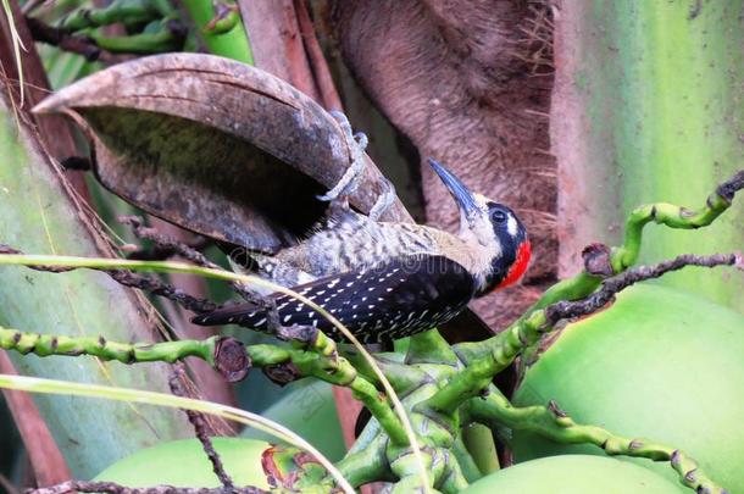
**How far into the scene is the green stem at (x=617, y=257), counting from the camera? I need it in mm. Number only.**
802

